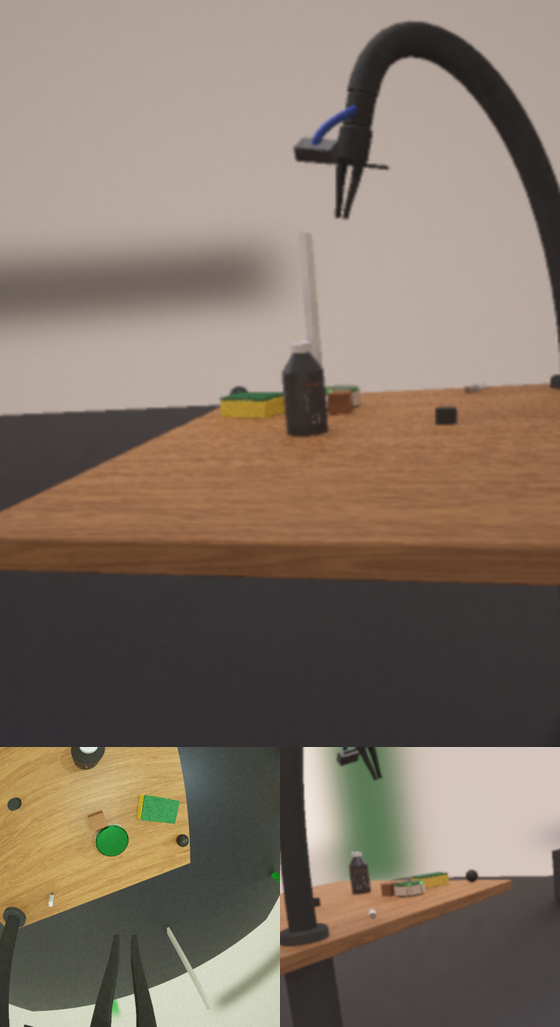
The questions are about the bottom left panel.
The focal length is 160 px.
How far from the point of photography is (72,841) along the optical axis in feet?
1.196

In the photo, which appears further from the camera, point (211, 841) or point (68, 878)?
point (211, 841)

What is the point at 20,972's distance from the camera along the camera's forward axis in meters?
1.643

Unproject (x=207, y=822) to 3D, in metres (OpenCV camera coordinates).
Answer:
(0.609, -0.570, 1.214)

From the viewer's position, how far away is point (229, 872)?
175.0cm

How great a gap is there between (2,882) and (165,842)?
525 mm

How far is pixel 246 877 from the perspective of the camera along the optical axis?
78.61 inches

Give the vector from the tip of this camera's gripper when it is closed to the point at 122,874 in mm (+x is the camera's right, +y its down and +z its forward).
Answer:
(-42, -85, 350)

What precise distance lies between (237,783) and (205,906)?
61.56 inches

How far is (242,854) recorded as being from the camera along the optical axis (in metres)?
1.645

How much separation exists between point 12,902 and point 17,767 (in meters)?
0.408

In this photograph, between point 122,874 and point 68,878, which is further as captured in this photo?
point 122,874

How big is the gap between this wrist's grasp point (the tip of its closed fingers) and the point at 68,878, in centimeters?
36.1

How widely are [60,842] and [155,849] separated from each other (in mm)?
275

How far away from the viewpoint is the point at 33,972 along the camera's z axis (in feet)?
5.634

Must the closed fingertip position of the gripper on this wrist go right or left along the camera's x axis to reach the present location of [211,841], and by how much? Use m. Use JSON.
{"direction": "right", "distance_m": 0.713}

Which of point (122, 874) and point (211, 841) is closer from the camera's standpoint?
point (122, 874)

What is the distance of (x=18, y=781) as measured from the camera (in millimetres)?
222

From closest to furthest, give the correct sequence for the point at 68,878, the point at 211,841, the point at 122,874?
the point at 68,878 → the point at 122,874 → the point at 211,841

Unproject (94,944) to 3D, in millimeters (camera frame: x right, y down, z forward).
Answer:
(-523, 675, 1686)

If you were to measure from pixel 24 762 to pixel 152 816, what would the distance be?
0.349 meters

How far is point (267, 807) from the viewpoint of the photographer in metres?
1.343

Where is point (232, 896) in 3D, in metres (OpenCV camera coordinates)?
(1.452, 0.148, 2.146)

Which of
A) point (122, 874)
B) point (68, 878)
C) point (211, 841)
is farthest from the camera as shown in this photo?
point (211, 841)

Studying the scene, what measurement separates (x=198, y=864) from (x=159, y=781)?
49.18 inches

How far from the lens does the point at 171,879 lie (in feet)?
4.820
